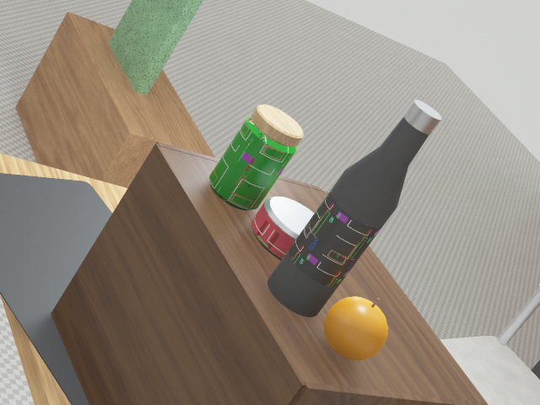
**For this image, determine the depth of the bottle at [349, 217]. I need it in metres. Roughly is fine. Digits only.**
1.01

**Find the real distance, not the image one, between the bottle at [349, 217] and the jar at [256, 158]. I need it in metres. Roughly is fine. Digits only.**
0.17

**Give me the direct distance from pixel [176, 346] to pixel [364, 49]. I need it in metres. Roughly is fine. Digits only.**
5.62

**How far would I have to move to get from pixel [245, 40] to pixel [288, 304] in a straight line (metres)? Roughly is fine. Digits only.**
4.42

**Camera distance of pixel [114, 312] (metres)? Roughly is fine. Digits only.**
1.20

**Find the depth of pixel [71, 353]. I need it in metres. Roughly is fine. Digits only.**
1.24

**Would you say the jar at [256, 158] lies more than 2 m from where the camera is?**
No

**depth of pixel [245, 40]
I need it in metres. Roughly is fine. Digits only.**
5.38

